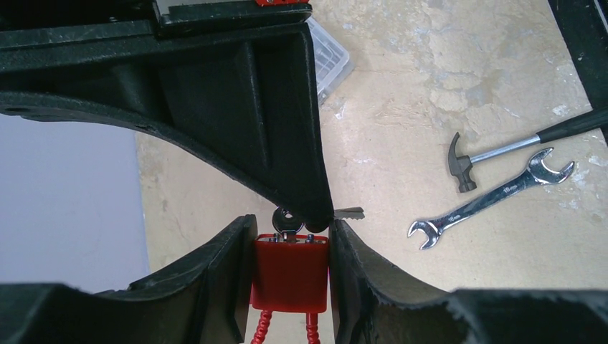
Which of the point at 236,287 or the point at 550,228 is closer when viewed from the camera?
the point at 236,287

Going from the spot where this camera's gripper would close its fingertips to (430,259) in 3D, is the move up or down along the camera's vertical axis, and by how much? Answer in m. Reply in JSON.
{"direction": "down", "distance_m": 0.073}

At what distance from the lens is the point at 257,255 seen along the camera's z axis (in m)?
0.130

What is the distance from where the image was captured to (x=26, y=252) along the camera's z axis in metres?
0.457

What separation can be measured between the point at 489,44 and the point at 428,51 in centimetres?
6.4

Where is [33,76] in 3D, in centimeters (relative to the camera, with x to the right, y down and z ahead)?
(-7.3, -2.6, 8.1)

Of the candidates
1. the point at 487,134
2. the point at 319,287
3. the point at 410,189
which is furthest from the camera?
the point at 410,189

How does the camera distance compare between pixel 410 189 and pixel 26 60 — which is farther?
pixel 410 189

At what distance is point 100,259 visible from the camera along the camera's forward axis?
1.762 ft

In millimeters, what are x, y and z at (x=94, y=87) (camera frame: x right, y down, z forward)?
(-64, -26, 91)

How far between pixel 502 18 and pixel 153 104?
0.381 m

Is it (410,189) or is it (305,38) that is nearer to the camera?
(305,38)

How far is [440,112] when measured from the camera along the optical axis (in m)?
0.358

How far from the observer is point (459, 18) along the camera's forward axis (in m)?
0.354

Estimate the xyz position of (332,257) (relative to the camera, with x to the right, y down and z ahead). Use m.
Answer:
(0.009, 0.032, 0.117)

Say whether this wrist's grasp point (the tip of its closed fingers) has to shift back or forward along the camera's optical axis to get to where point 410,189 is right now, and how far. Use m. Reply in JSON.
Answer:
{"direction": "forward", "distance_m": 0.220}

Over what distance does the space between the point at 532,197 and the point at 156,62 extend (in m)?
0.353

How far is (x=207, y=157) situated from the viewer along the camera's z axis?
0.362ft

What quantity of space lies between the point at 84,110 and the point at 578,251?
39.0 cm

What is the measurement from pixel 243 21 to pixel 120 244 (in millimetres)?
607

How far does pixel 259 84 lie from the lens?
0.370ft

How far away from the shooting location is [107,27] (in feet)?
0.279

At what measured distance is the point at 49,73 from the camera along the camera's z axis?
83 millimetres

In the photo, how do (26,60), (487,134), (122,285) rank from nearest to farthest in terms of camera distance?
(26,60) → (487,134) → (122,285)

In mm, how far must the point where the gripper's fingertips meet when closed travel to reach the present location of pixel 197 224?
441

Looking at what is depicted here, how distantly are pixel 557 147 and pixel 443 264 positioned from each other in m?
0.165

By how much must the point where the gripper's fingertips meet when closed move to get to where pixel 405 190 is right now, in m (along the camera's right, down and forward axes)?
(0.124, -0.005, 0.223)
